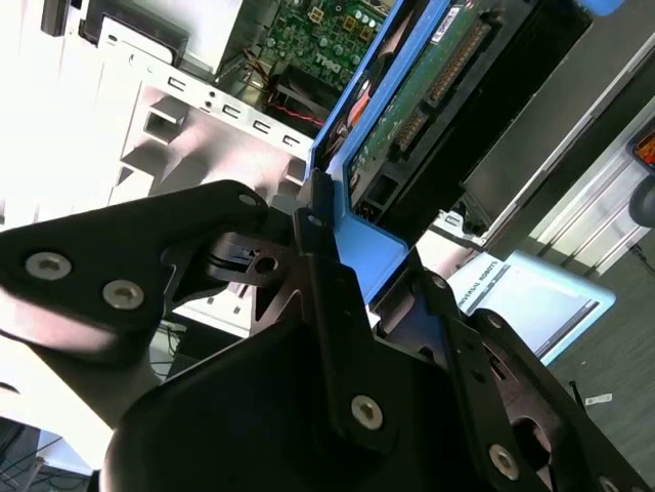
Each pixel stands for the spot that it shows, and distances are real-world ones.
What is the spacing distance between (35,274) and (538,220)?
1.055 feet

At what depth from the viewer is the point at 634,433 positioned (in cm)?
210.1

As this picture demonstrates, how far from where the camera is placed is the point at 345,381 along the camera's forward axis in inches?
2.67

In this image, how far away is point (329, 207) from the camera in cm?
13.3

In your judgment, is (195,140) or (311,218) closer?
(311,218)

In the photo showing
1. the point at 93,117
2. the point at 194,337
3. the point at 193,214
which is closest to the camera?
the point at 193,214

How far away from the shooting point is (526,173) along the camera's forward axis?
308 millimetres

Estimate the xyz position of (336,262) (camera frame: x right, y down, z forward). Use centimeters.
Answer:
(0.2, 0.5, 9.7)

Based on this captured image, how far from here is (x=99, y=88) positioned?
422 millimetres

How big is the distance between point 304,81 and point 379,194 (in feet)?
0.775

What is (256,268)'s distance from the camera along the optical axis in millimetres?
108

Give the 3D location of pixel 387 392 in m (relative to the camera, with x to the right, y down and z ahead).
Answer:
(0.011, 0.026, 0.071)

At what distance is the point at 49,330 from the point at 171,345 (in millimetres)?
1534

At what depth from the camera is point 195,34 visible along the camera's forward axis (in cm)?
25.7

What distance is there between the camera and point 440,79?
0.114 meters

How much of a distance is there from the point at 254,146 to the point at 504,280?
0.345m

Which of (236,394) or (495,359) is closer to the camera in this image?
(236,394)

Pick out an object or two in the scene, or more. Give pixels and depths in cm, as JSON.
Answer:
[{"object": "disk", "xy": [431, 92], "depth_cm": 11.6}]
